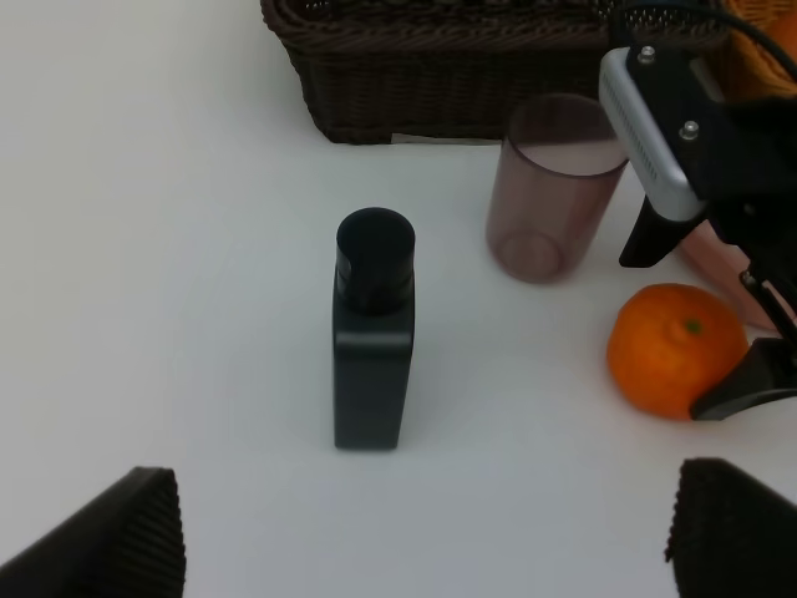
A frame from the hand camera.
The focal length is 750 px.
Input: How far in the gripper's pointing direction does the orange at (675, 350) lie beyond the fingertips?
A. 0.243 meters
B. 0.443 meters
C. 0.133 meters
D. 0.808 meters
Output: A
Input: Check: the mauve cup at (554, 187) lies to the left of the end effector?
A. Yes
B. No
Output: B
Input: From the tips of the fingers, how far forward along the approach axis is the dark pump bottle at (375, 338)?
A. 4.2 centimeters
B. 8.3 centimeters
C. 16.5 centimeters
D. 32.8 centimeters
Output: C
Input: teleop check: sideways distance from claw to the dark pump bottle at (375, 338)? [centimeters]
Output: left: 1.4 centimeters
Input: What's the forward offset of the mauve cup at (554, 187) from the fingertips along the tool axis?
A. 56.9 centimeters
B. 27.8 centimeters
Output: B
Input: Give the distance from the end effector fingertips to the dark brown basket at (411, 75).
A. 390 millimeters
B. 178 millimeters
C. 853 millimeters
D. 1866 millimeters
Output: A
